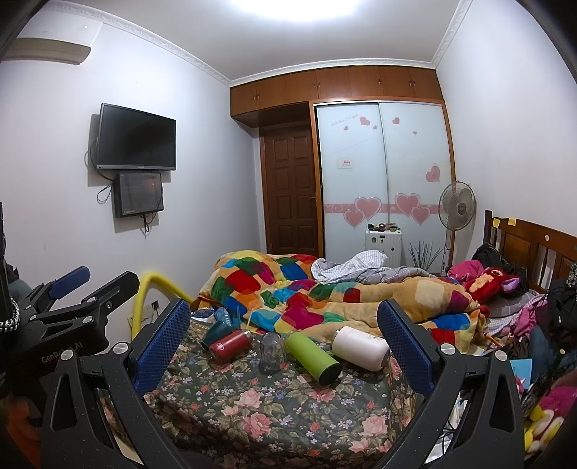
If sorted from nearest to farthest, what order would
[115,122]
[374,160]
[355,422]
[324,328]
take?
[355,422] → [324,328] → [115,122] → [374,160]

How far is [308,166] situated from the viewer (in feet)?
9.656

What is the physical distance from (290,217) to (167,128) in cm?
209.5

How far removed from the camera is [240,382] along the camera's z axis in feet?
1.518

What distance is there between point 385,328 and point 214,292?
1103 millimetres

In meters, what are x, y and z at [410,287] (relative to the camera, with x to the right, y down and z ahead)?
(0.524, 0.196, 0.778)

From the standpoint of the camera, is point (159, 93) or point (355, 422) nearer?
point (355, 422)

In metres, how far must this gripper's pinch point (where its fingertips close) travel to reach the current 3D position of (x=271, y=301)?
0.984

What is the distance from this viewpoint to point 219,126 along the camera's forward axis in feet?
7.527

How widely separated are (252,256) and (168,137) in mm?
1186

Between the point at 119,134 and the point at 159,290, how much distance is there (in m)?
1.198

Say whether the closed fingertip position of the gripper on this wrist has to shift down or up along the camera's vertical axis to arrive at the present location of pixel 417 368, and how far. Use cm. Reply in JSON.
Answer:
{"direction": "down", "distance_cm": 1.7}

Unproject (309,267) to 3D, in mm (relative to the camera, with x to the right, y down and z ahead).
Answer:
(174, 178, 1370)

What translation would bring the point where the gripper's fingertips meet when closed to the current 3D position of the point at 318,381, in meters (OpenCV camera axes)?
(0.083, 0.279, 0.288)

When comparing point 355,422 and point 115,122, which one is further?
point 115,122

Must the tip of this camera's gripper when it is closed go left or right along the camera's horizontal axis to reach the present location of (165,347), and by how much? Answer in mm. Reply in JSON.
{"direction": "left", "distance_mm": 54}

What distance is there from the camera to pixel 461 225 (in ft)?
4.831

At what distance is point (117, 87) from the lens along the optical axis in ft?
3.227

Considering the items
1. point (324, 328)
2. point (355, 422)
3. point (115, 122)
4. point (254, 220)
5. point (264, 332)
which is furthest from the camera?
point (254, 220)

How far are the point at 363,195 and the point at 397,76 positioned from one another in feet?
4.958

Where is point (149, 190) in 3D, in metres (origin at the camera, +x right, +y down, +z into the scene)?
(-0.942, -0.342, 1.369)

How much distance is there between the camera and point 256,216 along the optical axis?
326.8 cm

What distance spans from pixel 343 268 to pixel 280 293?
416mm

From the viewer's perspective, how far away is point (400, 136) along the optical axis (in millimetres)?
1948

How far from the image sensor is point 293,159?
9.864 ft

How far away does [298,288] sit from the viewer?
3.708 feet

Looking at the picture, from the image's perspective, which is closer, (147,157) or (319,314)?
(319,314)
